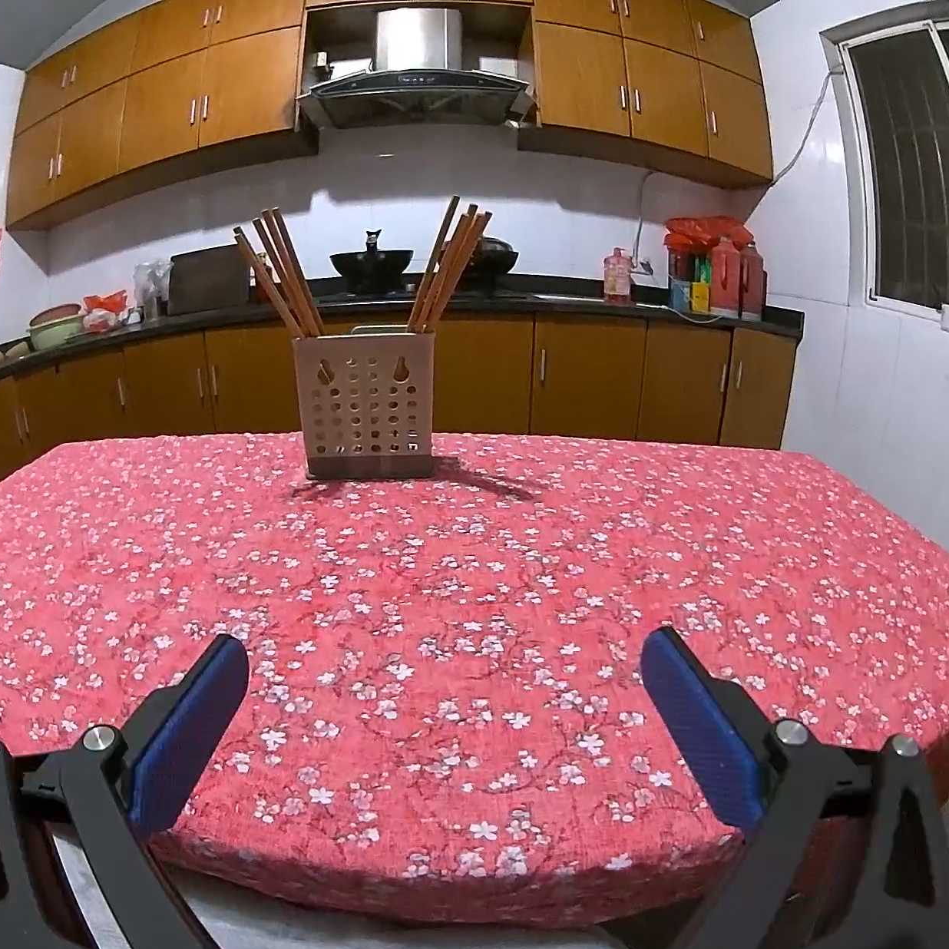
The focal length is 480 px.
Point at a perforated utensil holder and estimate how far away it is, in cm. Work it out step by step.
Location: (363, 382)
Edges: (299, 403), (432, 401)
Apparent span = sqrt((432 - 299)**2 + (403 - 401)**2) = 133 px
Real span ~ 12.8 cm
Distance from the camera = focal length * real span / apparent span = 480 * 12.8 / 133 = 46.2 cm
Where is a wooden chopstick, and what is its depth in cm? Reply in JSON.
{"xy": [256, 268], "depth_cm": 35.2}
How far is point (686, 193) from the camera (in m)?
1.730
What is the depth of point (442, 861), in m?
0.144
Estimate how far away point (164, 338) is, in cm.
142.0
